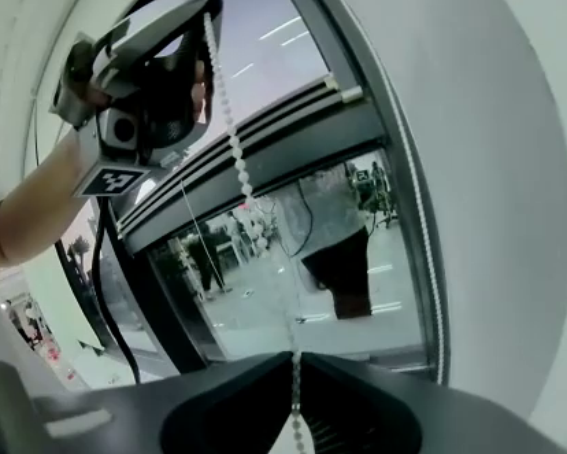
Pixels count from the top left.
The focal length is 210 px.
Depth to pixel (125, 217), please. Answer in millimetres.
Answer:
around 601 millimetres
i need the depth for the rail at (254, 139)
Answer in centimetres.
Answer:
around 37.6 centimetres
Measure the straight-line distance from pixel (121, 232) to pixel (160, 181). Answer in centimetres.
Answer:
around 29.6 centimetres
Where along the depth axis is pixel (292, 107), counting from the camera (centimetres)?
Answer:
around 34.0 centimetres
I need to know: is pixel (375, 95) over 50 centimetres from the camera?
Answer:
no
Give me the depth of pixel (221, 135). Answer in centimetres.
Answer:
around 41.2 centimetres
